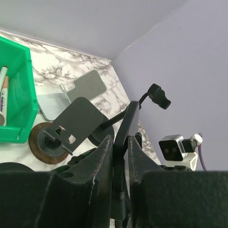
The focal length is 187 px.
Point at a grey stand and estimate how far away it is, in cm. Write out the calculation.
Position in the image: (78, 88)
Edges: (41, 110), (102, 81)
Span in the image = sqrt((102 - 41)^2 + (110 - 81)^2) = 68 px
Physical span ≈ 15.3 cm
Depth = focal length * physical span / span in the image = 187 * 15.3 / 68 = 42.1 cm
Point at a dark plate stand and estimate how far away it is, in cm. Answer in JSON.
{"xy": [76, 121], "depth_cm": 35.3}
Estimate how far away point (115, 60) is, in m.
0.849
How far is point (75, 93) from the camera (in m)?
0.444
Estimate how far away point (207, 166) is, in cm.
70.9
